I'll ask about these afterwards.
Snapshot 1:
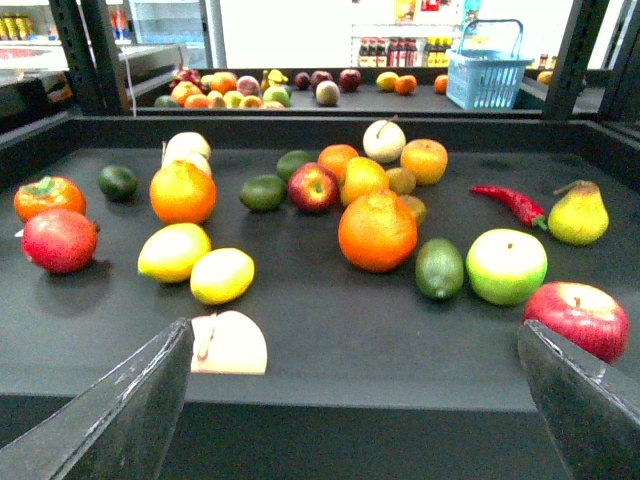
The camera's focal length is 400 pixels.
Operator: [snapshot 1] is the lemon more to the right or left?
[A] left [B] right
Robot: A
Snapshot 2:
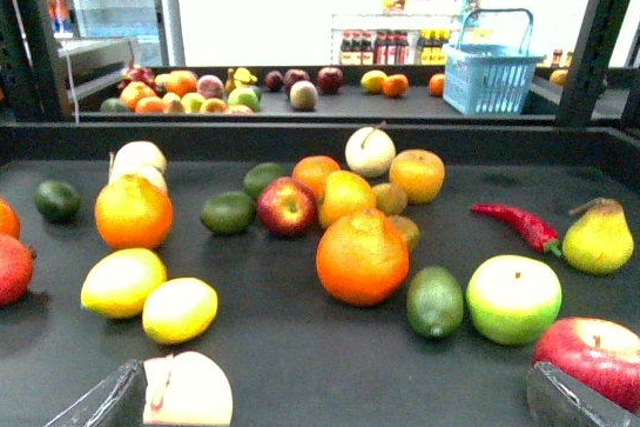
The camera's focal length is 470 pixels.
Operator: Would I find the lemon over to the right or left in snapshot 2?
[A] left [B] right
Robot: A
